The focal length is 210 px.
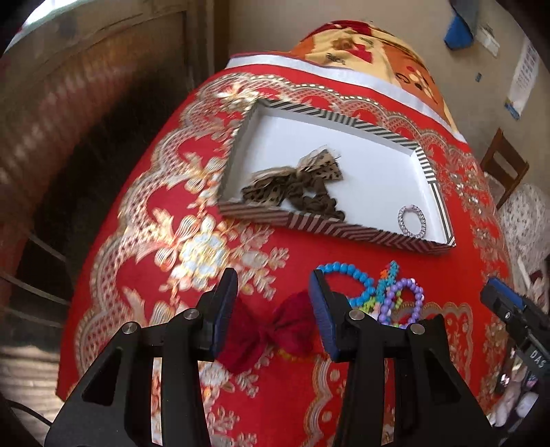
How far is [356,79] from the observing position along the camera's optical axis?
1.259 ft

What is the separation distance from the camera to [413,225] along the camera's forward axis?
0.266 metres

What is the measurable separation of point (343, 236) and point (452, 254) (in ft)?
0.717

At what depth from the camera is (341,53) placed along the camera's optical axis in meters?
0.387

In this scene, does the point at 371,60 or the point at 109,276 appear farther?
the point at 371,60

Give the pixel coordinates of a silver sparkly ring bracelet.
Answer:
(411,221)

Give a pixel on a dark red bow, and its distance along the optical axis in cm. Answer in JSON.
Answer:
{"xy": [272, 330], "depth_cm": 16.7}

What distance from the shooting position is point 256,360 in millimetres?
150

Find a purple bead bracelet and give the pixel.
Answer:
(406,302)

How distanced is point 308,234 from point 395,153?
26.8 centimetres

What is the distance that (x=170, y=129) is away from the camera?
31.2cm

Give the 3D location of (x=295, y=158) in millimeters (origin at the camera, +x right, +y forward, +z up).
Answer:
(33, 298, 97)

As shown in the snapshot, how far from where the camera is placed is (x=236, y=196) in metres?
0.248

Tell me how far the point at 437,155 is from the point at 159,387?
2.160 feet

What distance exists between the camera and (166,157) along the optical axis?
11.00 inches

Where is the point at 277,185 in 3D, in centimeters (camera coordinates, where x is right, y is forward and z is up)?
(0.7, 25.4, 4.9)

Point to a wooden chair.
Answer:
(504, 165)

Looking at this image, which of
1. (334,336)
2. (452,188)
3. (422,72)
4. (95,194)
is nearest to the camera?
(334,336)

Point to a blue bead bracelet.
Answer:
(351, 276)

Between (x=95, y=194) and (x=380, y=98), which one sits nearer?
(x=95, y=194)

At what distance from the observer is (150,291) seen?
190mm

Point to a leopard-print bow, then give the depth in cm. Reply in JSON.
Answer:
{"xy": [296, 185], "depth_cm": 24.0}

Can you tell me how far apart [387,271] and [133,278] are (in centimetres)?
29.1
